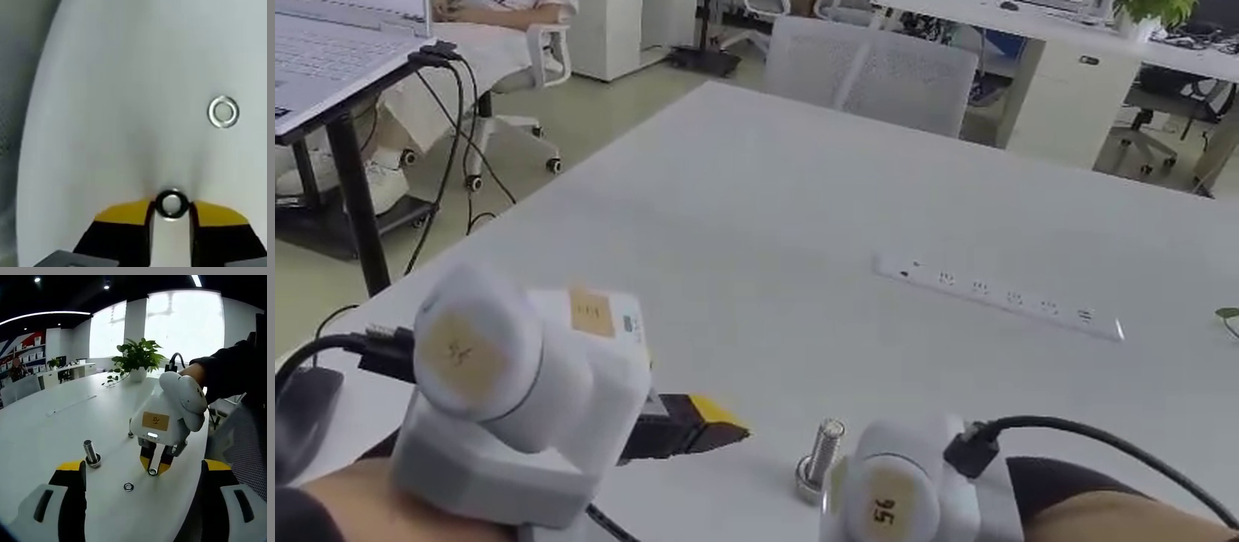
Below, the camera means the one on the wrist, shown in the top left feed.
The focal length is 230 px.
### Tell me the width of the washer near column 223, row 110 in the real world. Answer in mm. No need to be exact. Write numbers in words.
nineteen millimetres

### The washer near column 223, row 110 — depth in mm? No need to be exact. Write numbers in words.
one hundred thirty-two millimetres

